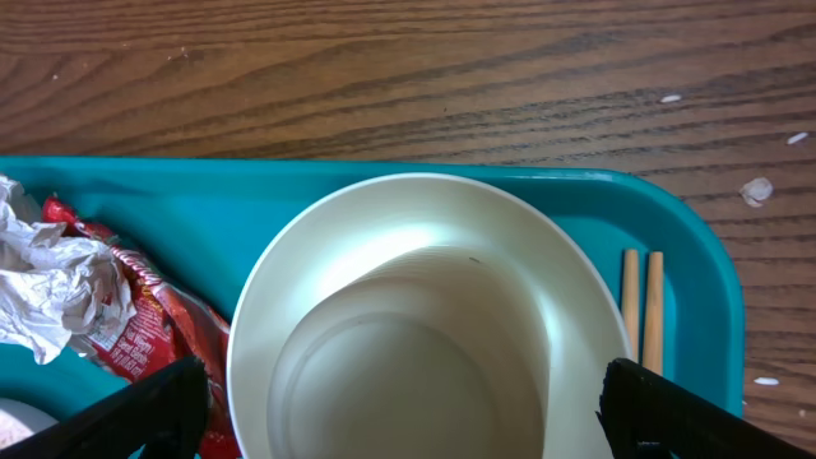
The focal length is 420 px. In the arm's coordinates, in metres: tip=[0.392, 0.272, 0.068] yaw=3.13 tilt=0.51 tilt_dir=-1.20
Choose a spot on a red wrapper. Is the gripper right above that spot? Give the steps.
Red wrapper: at (176, 329)
Going straight down, the gripper lands at: (443, 322)
Gap right in the image ≈ -0.105 m
Gap up in the image ≈ -0.004 m
Image right, in the arm's axes = (cos(yaw), sin(yaw)) = (cos(3.13), sin(3.13)) = (-1.000, 0.012)
Image up, in the arm's axes = (-sin(yaw), cos(yaw)) = (-0.012, -1.000)
Move = gap right * image right + gap up * image up = -0.105 * (-1.000, 0.012) + (-0.004) * (-0.012, -1.000) = (0.105, 0.003) m
New position = tip + move = (0.392, 0.272) + (0.105, 0.003) = (0.497, 0.275) m
Distance to move = sqrt(0.105^2 + 0.003^2) = 0.105 m
Lined up (within 0.02 m)? 0.105 >= 0.02, so no
